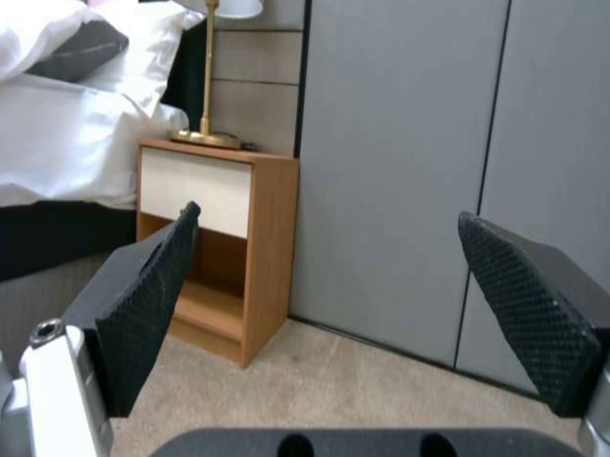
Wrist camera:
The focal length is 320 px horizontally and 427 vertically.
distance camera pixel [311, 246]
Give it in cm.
107.9 cm
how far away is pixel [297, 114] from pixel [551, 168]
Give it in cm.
72.5 cm
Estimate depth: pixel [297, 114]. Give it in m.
1.027 m
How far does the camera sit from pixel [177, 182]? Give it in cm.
84.3 cm
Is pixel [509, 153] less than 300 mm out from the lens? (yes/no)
No
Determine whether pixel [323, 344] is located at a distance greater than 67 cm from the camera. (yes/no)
Yes
